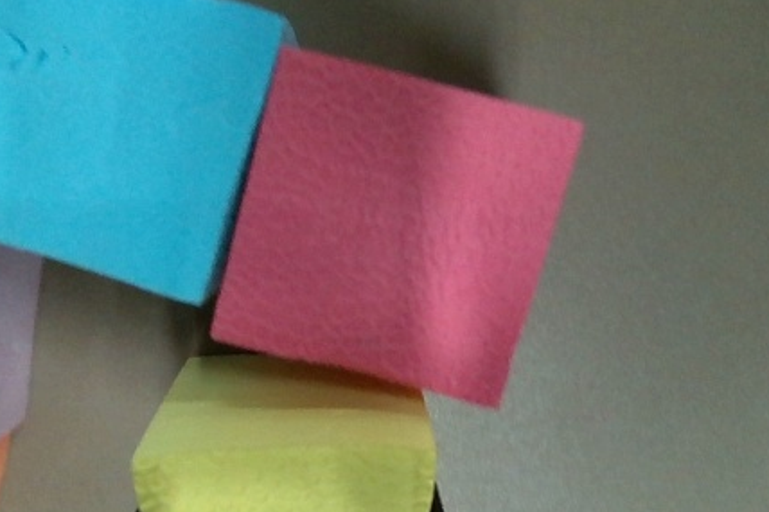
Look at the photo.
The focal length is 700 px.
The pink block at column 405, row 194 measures 6 cm across.
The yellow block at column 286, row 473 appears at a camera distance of 13 cm.
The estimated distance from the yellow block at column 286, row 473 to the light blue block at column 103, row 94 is 8 cm.
